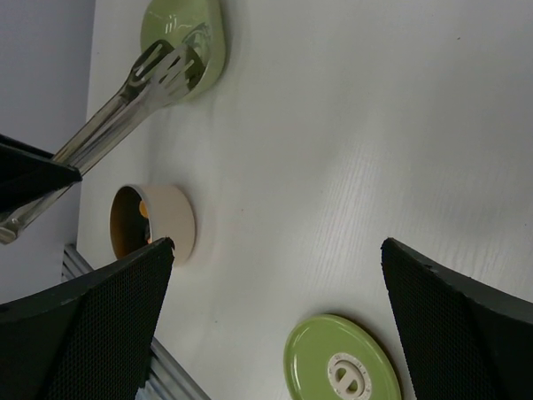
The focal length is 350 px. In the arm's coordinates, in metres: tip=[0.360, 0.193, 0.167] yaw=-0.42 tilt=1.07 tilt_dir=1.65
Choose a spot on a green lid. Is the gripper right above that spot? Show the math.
Green lid: at (337, 366)
Spot straight below the gripper: (406, 225)
Gap right in the image ~ -0.057 m
Gap up in the image ~ -0.125 m
Image right, in the arm's axes = (cos(yaw), sin(yaw)) = (cos(-0.42), sin(-0.42)) = (0.913, -0.408)
Image up, in the arm's axes = (-sin(yaw), cos(yaw)) = (0.408, 0.913)
Move = gap right * image right + gap up * image up = -0.057 * (0.913, -0.408) + (-0.125) * (0.408, 0.913) = (-0.103, -0.091) m
Target = tip + move = (0.360, 0.193) + (-0.103, -0.091) = (0.257, 0.102) m
Length of the move = sqrt((-0.103)**2 + (-0.091)**2) = 0.137 m
Lined up (within 0.02 m)? 0.137 >= 0.02, so no
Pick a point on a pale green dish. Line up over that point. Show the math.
Pale green dish: at (183, 11)
Spot straight below the gripper: (406, 225)
Gap right in the image ~ -0.277 m
Gap up in the image ~ 0.255 m
Image right, in the arm's axes = (cos(yaw), sin(yaw)) = (cos(-0.42), sin(-0.42)) = (0.913, -0.408)
Image up, in the arm's axes = (-sin(yaw), cos(yaw)) = (0.408, 0.913)
Move = gap right * image right + gap up * image up = -0.277 * (0.913, -0.408) + 0.255 * (0.408, 0.913) = (-0.149, 0.346) m
Target = tip + move = (0.360, 0.193) + (-0.149, 0.346) = (0.211, 0.539) m
Length of the move = sqrt((-0.149)**2 + 0.346**2) = 0.377 m
Lined up before the move (within 0.02 m)? 0.377 >= 0.02, so no
